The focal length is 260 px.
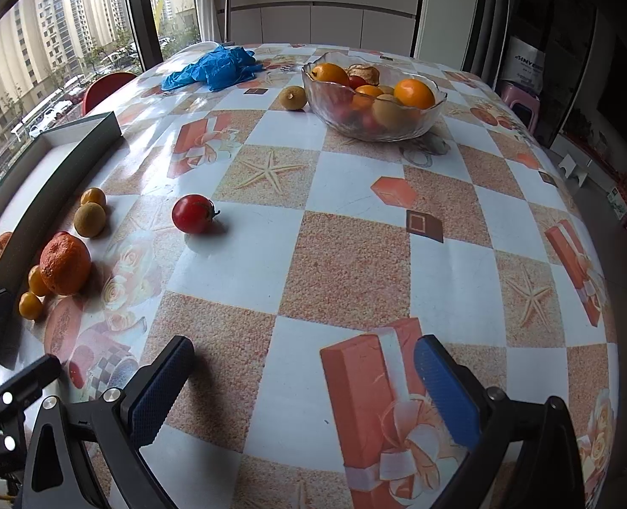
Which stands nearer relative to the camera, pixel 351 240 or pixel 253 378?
pixel 253 378

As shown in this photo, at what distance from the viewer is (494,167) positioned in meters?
0.20

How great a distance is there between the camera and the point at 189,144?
7.71 inches

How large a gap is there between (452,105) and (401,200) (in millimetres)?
237

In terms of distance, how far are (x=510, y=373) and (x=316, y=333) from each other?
0.359 feet

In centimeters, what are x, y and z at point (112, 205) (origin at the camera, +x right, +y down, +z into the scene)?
(-15.5, -4.0, 15.6)

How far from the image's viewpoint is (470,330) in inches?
4.49

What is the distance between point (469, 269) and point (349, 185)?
0.09 m

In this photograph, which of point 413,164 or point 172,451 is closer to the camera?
point 172,451

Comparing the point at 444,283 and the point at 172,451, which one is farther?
the point at 444,283

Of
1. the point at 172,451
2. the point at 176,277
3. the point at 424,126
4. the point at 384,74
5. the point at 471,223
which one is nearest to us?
the point at 172,451

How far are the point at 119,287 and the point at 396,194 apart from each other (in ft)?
0.60

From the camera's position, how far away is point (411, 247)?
0.14 m

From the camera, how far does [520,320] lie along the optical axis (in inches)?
4.56

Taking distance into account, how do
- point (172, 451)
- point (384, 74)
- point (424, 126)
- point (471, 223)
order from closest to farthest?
point (172, 451) < point (471, 223) < point (424, 126) < point (384, 74)

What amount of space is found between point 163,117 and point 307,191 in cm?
21.9

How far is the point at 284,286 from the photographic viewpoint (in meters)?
0.13

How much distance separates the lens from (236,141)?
0.641 feet

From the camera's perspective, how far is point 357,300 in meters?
0.12

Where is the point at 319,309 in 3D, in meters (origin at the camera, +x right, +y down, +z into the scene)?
(0.003, 0.025, 0.120)

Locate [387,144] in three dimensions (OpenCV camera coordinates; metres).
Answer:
(0.062, -0.092, 0.198)

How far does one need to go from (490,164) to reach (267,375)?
0.837 ft

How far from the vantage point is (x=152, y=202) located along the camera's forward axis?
6.17 inches
